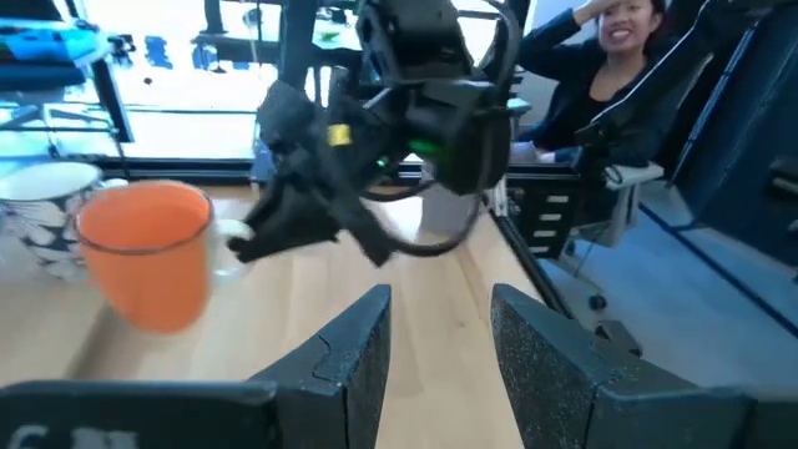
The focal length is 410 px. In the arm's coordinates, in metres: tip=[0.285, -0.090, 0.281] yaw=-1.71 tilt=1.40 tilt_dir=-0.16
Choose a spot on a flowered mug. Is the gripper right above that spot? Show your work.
Flowered mug: pixel (45, 191)
Where the gripper would land: below the image
Error right in the image ≈ -0.337 m
Error up in the image ≈ 0.259 m
Image right, in the arm's axes = (cos(yaw), sin(yaw)) = (cos(-1.71), sin(-1.71)) = (-0.139, -0.990)
Image up, in the arm's axes = (-sin(yaw), cos(yaw)) = (0.990, -0.139)
Move = error right × image right + error up × image up = -0.337 × (-0.139, -0.990) + 0.259 × (0.990, -0.139) = (0.303, 0.298) m
New position = tip + move = (0.285, -0.090) + (0.303, 0.298) = (0.588, 0.208) m
Distance to move = √(0.303² + 0.298²) = 0.425 m
Lined up (within 0.02 m)? 0.425 ≥ 0.02, so no
